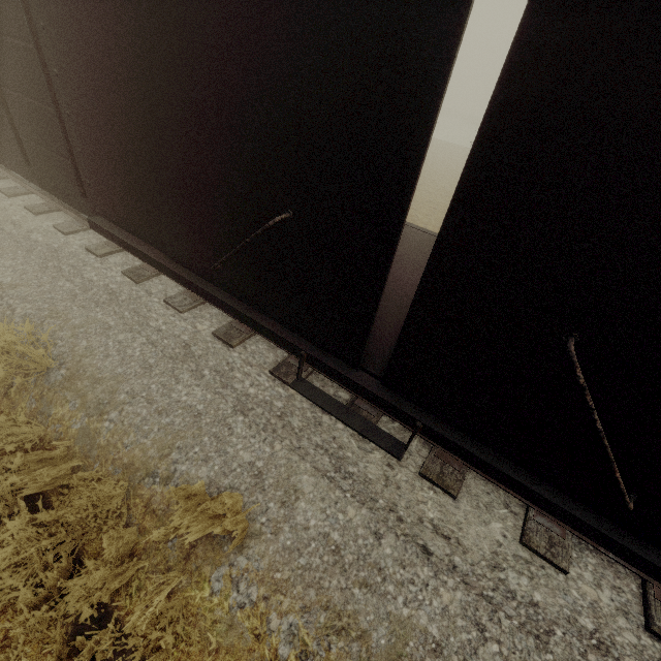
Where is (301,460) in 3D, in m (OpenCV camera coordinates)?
(-0.31, 1.38, 3.52)

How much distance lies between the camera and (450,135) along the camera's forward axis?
1235 inches

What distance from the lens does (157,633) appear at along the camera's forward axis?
2.47 meters

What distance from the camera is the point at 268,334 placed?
2.96 m

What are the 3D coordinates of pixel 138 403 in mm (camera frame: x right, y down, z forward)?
(-2165, 823, 3734)

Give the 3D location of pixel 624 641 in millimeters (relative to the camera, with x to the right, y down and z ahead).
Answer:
(2349, 2490, 2643)

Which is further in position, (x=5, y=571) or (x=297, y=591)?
(x=5, y=571)

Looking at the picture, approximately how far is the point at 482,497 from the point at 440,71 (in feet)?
11.8

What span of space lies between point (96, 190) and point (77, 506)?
3.28 metres

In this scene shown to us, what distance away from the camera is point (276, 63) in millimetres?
1882

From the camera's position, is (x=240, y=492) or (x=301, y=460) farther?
(x=301, y=460)

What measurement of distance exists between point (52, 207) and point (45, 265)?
1902 mm

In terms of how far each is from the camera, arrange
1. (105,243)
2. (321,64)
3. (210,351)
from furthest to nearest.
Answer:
(105,243), (210,351), (321,64)

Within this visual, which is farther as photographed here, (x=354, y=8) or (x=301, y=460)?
(x=301, y=460)

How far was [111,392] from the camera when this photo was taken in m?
3.80

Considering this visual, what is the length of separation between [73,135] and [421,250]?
4294mm

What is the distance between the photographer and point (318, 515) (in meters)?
3.13

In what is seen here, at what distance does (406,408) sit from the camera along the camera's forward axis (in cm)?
248

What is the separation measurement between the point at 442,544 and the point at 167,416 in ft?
10.1

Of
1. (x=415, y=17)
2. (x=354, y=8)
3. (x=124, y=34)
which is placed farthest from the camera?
(x=124, y=34)

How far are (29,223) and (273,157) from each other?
6.38 meters

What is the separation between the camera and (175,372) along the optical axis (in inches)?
163

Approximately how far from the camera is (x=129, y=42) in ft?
8.05
